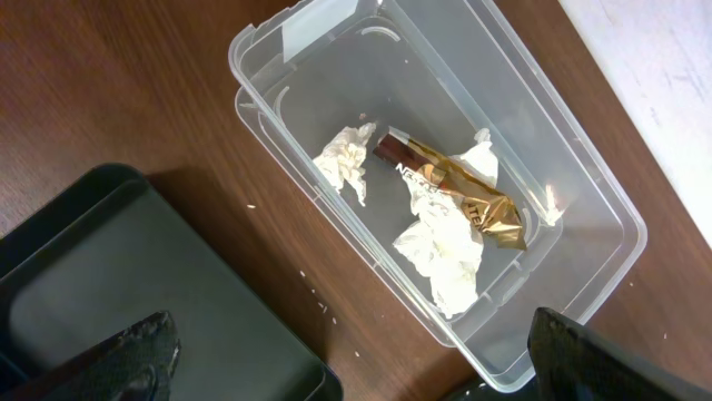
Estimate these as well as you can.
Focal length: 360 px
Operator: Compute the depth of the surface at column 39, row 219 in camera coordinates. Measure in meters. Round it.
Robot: 0.27 m
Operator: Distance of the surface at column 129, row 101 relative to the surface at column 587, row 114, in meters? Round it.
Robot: 0.48 m
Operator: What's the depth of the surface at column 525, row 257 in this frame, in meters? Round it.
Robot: 0.38 m
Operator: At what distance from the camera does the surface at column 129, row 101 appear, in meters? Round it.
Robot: 0.31 m
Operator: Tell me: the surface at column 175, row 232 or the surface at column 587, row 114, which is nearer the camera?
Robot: the surface at column 175, row 232
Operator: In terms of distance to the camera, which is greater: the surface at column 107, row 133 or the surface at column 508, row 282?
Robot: the surface at column 508, row 282
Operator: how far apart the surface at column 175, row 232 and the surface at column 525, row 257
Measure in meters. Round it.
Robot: 0.35 m
